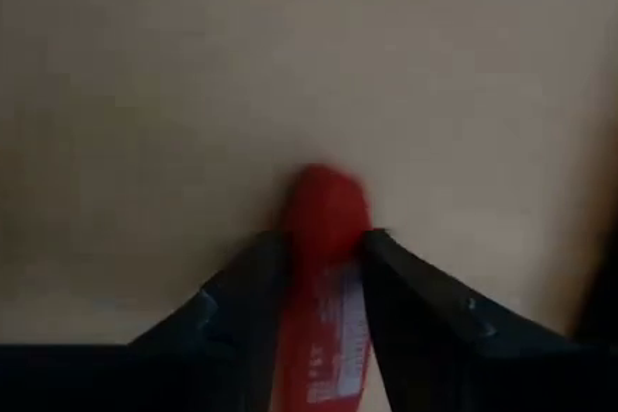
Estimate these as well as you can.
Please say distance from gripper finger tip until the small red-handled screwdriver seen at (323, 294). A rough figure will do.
0.01 m
